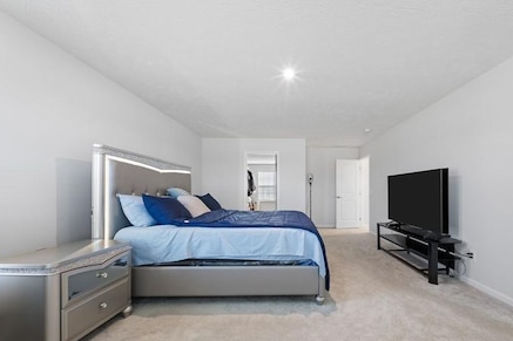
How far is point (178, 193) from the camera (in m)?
3.732
